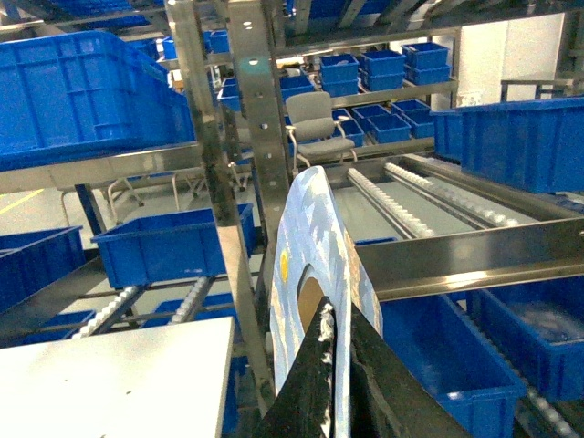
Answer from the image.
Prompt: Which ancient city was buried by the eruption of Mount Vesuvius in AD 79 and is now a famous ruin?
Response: Pompeii was buried by that eruption, as was nearby Herculaneum.

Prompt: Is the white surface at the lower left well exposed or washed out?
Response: It looks washed out, with very little detail visible in it.

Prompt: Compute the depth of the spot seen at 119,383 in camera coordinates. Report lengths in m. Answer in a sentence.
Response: Measured from the camera, the spot seen at 119,383 is 0.616 m away.

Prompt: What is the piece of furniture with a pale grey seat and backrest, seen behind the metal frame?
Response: A chair

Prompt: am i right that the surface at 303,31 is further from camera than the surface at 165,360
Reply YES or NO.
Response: YES

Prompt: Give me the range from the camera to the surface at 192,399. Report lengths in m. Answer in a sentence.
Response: The distance from the camera to the surface at 192,399 comes out to 0.568 m.

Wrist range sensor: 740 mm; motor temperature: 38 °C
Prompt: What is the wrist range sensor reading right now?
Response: 740 mm

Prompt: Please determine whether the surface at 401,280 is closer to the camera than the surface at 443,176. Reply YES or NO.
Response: YES

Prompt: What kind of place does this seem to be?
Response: It looks like an industrial or warehouse space with metal racks and conveyor rollers.

